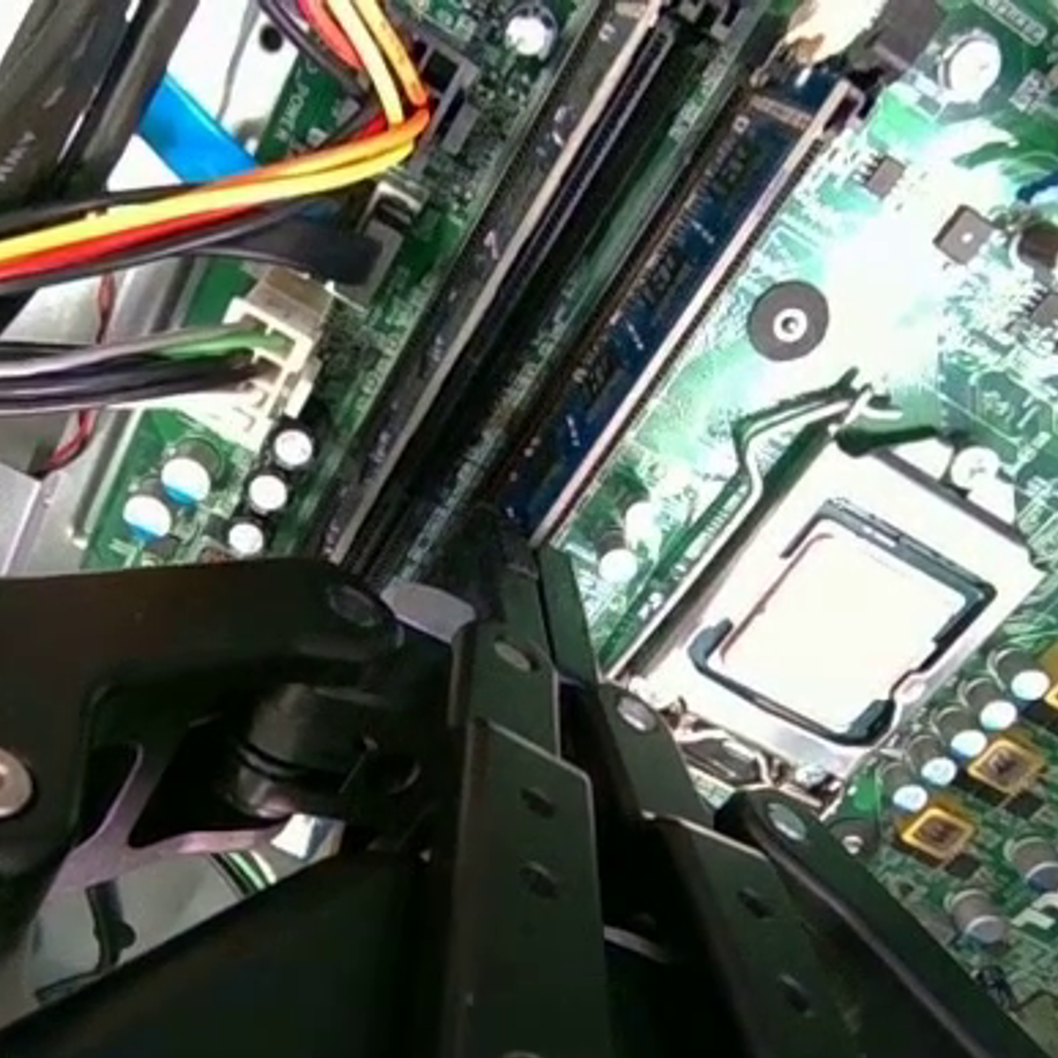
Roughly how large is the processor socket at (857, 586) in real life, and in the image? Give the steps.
Real size ≈ 5.4 cm
Edges: (727, 730), (946, 490)
Apparent size = √((946 − 727)² + (730 − 490)²) = 325 px
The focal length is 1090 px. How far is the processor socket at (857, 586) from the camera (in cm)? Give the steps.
Distance = focal length × real size ÷ apparent size = 1090 × 5.4 ÷ 325 = 18.1 cm
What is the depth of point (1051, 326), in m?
0.160
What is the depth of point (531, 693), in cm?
11.8
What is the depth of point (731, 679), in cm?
19.0
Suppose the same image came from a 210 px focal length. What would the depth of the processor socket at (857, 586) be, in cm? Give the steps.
Distance = focal length × real size ÷ apparent size = 210 × 5.4 ÷ 325 = 3.5 cm
